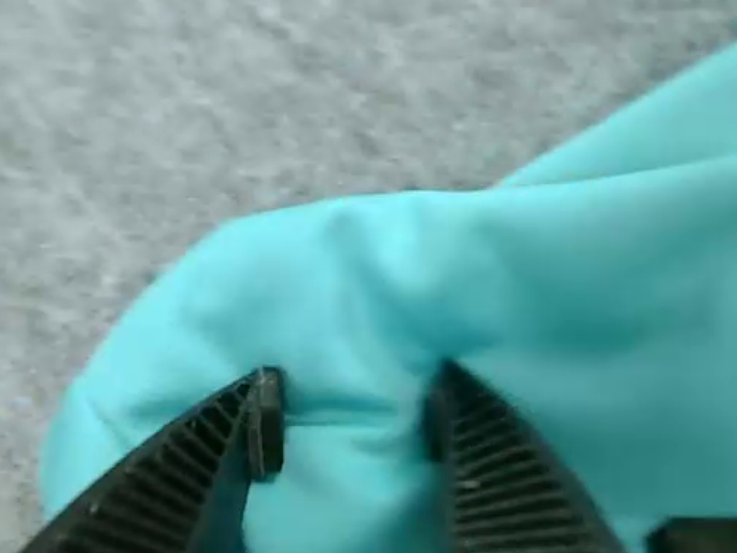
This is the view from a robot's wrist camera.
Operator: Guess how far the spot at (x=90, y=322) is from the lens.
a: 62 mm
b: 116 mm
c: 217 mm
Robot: b
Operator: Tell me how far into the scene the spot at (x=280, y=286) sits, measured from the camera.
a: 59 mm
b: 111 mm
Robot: b
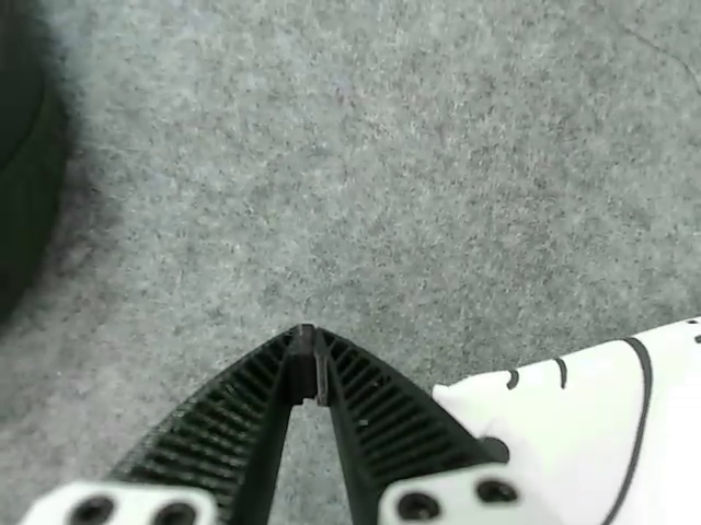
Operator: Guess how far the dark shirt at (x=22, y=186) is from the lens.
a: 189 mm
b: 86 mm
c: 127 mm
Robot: c
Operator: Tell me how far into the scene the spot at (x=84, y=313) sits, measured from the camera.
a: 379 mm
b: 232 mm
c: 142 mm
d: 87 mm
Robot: c
